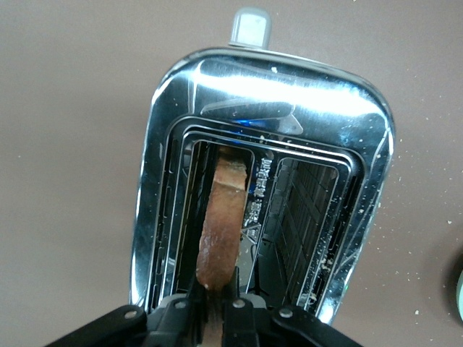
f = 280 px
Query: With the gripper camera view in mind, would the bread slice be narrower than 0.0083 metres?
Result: nope
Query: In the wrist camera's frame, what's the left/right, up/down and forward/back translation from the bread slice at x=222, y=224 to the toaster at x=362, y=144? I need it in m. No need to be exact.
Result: right 0.08 metres; up 0.04 metres; forward 0.02 metres
